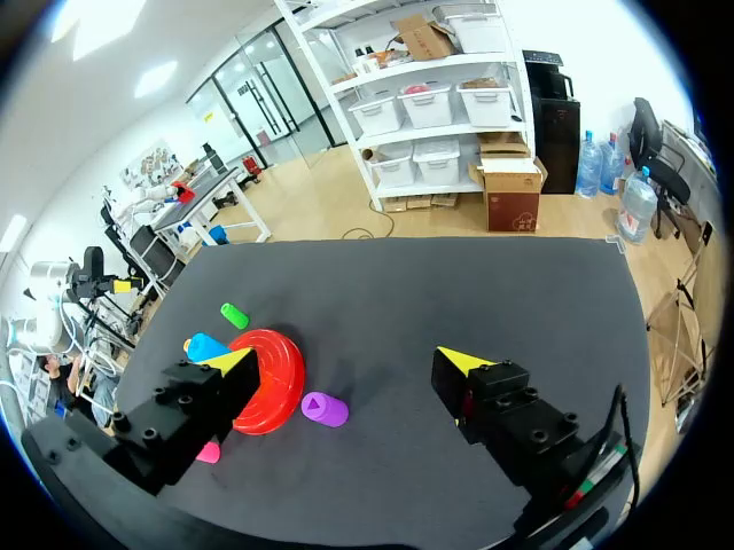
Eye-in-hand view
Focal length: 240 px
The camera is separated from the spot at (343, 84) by 114 centimetres.
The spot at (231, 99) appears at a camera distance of 327 centimetres.
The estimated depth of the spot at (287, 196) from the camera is 276 centimetres.
